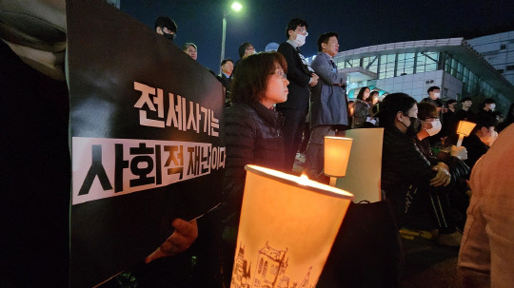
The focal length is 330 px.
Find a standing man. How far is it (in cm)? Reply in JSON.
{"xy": [296, 88], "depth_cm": 316.5}
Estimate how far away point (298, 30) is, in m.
3.370
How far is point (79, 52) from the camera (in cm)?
70.5
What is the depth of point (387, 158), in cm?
255.3
